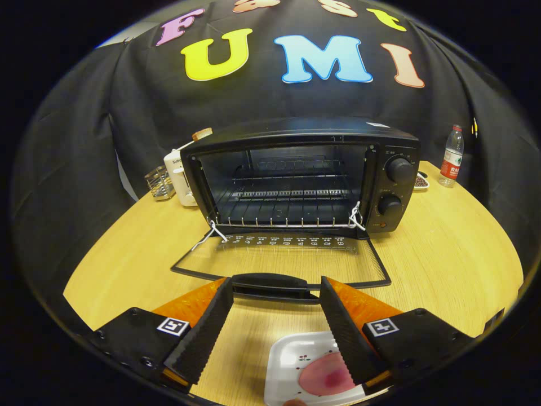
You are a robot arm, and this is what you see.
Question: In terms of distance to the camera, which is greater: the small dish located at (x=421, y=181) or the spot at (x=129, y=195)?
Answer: the spot at (x=129, y=195)

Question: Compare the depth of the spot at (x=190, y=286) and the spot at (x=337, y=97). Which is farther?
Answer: the spot at (x=337, y=97)

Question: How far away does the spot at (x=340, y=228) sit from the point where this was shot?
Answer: 10.1 inches

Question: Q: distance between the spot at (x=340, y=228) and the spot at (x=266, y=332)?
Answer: 7.6 inches

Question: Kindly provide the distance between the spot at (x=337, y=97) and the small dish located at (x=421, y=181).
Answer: 16.9 inches

